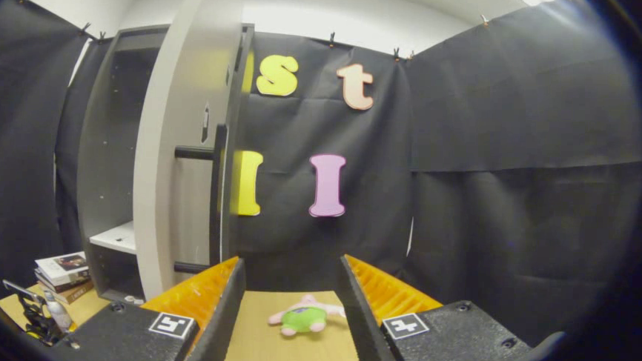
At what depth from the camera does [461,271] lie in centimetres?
79.6

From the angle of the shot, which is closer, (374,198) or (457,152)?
(457,152)

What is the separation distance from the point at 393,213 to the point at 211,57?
1.084 metres

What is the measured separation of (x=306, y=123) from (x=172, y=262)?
3.270ft

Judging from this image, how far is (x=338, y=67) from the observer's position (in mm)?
1098

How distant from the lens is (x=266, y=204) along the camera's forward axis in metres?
1.024

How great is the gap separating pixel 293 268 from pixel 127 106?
1.038 m

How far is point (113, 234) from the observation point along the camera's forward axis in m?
0.471

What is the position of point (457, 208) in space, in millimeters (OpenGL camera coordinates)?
(568, -137, -859)

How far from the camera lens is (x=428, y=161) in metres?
1.014

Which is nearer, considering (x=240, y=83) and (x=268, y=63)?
(x=240, y=83)

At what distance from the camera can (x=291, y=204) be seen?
104.6cm

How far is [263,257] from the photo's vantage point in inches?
40.30

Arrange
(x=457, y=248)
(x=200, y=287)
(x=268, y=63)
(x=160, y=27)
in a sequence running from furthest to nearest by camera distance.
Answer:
(x=268, y=63), (x=457, y=248), (x=160, y=27), (x=200, y=287)

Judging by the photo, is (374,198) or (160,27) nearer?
(160,27)

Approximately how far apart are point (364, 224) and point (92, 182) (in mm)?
1092

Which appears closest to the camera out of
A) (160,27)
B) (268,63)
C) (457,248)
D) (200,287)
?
(200,287)

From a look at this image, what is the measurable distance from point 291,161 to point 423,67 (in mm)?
875

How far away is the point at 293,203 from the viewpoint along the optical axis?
1048mm

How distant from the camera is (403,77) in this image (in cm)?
112.9

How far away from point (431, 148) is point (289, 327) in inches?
39.26

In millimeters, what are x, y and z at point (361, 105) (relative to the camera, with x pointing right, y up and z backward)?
(205, 413, -1091)

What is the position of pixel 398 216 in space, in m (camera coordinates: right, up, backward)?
(0.384, -0.206, -1.124)
